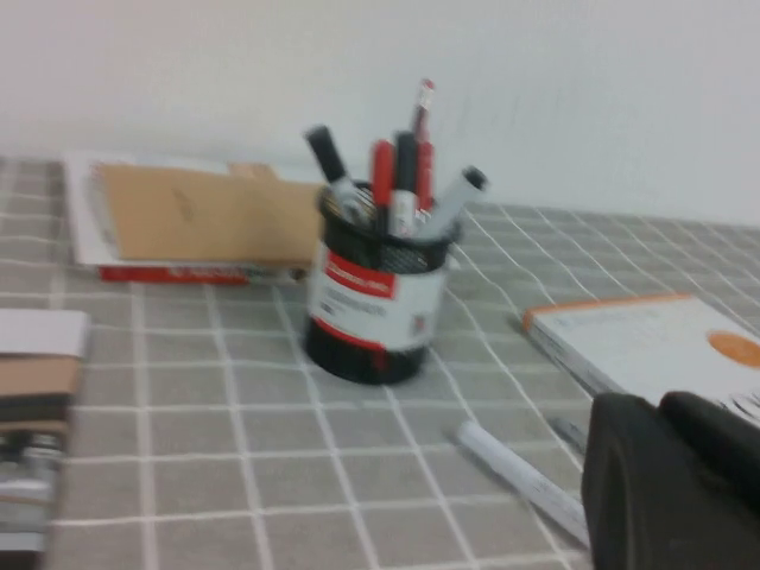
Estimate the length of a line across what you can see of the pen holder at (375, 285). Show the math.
Real size ≈ 8.1 cm
Opposite edges: (311, 277), (438, 310)
Size in pixels = sqrt((438 - 311)^2 + (310 - 277)^2) = 131 px
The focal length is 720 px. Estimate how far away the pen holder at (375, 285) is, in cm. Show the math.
Distance = focal length * real size / size in pixels = 720 * 8.1 / 131 = 44.5 cm
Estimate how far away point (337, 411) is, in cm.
41.6
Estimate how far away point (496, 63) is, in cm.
72.4
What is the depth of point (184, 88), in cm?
66.7
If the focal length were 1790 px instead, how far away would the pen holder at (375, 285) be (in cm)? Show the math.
Distance = focal length * real size / size in pixels = 1790 * 8.1 / 131 = 110.7 cm
